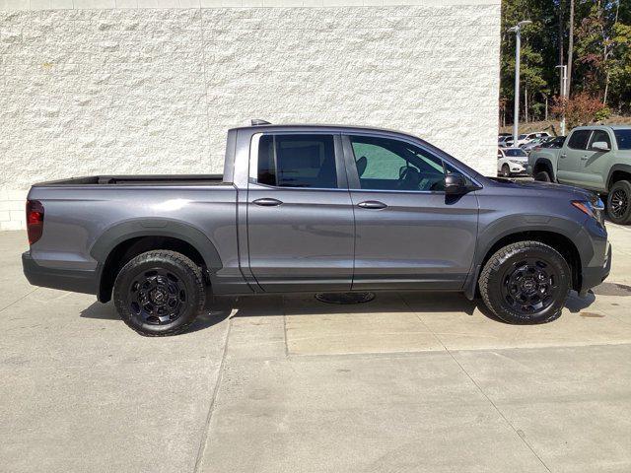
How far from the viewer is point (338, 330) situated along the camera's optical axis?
4.88 m

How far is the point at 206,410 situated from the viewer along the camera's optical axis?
138 inches

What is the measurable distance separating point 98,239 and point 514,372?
3.54 meters

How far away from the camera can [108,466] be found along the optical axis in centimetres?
290

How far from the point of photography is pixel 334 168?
4.74 m

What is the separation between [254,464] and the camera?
2.90 metres

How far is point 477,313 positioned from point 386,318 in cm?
93

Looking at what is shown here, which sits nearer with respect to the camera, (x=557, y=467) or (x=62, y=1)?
(x=557, y=467)

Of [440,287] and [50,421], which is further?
[440,287]

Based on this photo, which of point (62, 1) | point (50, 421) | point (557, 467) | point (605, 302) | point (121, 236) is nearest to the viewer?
point (557, 467)

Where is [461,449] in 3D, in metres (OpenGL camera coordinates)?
(0.83, -1.20, -3.00)

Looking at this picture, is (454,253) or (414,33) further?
(414,33)

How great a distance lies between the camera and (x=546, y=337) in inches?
184

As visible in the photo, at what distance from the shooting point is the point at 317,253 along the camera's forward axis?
4.68 meters

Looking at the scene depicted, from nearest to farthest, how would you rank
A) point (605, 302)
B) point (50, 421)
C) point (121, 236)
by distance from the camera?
1. point (50, 421)
2. point (121, 236)
3. point (605, 302)

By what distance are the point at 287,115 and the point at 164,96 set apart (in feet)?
7.87

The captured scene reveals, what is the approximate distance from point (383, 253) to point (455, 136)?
671 centimetres

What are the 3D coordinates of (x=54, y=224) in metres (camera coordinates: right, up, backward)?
(-2.24, 0.11, -4.57)

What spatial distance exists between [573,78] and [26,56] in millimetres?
57838

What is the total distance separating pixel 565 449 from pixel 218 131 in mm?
8800

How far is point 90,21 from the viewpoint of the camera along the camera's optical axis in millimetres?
10023

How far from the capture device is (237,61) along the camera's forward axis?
10234 millimetres

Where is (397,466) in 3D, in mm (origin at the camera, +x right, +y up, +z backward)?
(442, -1237, -2859)
